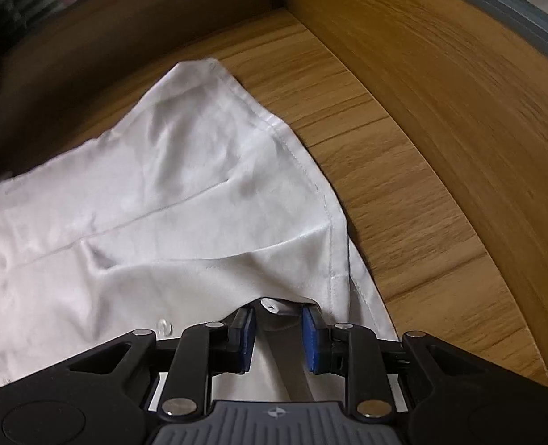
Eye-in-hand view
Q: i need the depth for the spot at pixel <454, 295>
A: The camera is 16.4 centimetres from the spot at pixel <454, 295>.
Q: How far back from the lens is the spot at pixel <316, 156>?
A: Looks like 23.5 centimetres.
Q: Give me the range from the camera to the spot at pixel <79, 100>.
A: The camera is 39.4 centimetres from the spot at pixel <79, 100>.
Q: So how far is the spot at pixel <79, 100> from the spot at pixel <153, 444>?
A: I get 47.9 centimetres.
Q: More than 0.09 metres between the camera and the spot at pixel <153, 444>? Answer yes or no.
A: no
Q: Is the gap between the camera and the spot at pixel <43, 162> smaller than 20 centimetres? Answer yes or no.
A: no
